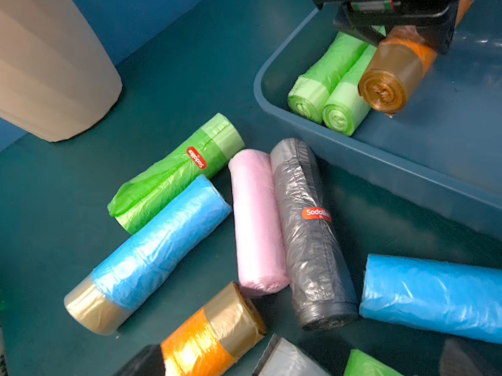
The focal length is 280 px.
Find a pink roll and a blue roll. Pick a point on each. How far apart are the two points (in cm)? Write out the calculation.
Pink roll: pixel (258, 232), depth ~ 24.2 cm
Blue roll: pixel (117, 287), depth ~ 24.4 cm
Difference across the image ~ 12.9 cm
Depth difference = 24.4 - 24.2 = 0.2 cm
Total distance = sqrt(difference across the image**2 + depth difference**2) = sqrt(12.9**2 + 0.2**2) = 12.9 cm
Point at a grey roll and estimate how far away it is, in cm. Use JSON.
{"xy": [325, 303], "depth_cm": 19.3}
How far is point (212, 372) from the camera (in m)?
0.203
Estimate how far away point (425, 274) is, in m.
0.188
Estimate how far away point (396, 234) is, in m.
0.248
